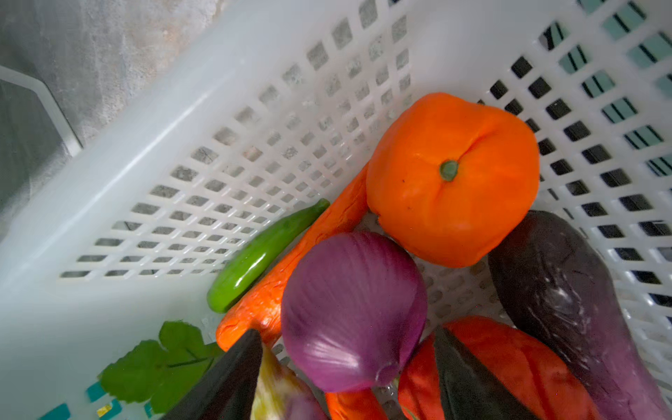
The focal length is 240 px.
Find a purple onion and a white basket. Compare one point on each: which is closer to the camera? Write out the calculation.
Purple onion: at (349, 309), depth: about 9.5 cm
White basket: at (182, 127), depth: about 7.3 cm
Depths: 7.3 < 9.5
Answer: white basket
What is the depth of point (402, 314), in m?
0.097
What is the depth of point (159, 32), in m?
0.197
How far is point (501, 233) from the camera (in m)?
0.090
